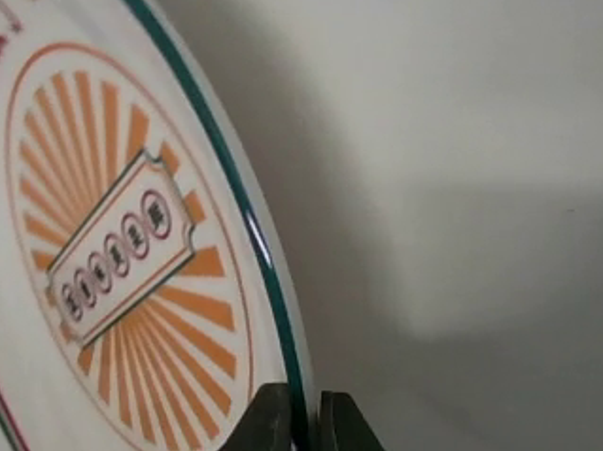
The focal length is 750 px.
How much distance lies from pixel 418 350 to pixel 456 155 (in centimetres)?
4.0

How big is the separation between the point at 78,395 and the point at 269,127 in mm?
129

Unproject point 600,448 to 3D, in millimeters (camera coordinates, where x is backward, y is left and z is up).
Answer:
(-119, -50, -37)

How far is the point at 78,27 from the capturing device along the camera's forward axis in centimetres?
17.7

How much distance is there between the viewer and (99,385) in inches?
8.81

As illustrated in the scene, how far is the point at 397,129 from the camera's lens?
130 millimetres

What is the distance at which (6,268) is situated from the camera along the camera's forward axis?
0.805ft

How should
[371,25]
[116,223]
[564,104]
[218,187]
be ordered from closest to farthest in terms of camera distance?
1. [564,104]
2. [371,25]
3. [218,187]
4. [116,223]

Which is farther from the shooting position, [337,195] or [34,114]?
[34,114]

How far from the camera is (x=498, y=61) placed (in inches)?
4.45

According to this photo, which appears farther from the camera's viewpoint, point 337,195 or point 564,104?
point 337,195

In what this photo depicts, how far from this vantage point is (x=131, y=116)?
0.17 metres

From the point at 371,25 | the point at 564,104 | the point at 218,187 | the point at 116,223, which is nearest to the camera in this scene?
the point at 564,104

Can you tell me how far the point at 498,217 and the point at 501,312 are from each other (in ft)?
0.06

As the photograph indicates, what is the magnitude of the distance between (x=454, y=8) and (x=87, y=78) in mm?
99

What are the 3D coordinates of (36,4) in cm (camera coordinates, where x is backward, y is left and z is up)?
(-18.4, 6.3, 5.3)

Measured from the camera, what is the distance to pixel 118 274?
197mm

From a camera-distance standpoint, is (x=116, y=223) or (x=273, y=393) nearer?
(x=273, y=393)

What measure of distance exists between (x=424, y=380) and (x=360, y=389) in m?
0.02

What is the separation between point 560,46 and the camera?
4.16 inches

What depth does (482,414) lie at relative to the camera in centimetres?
13.5

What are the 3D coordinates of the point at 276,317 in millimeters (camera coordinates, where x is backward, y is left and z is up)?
(-133, 4, -17)

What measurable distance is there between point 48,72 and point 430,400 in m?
0.12
